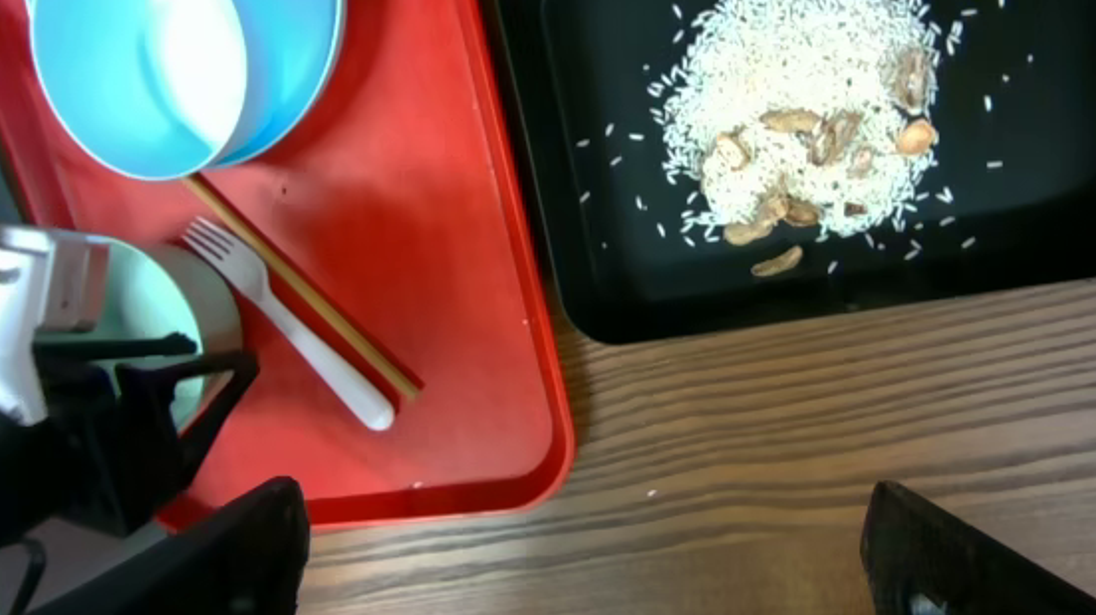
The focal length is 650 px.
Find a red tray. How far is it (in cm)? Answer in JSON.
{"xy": [380, 197], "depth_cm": 34.9}
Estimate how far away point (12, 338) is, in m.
0.243
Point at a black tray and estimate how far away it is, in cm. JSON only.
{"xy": [1091, 120], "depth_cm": 27.9}
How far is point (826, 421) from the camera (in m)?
0.331
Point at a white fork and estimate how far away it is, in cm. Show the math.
Location: (225, 252)
Edges: (195, 221), (390, 421)
Apparent size = sqrt((390 - 195)**2 + (421 - 221)**2) = 279 px
Physical size ~ 16.2 cm
Distance from the camera = focal length * physical size / apparent size = 650 * 16.2 / 279 = 37.7 cm
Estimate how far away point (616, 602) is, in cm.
37.7
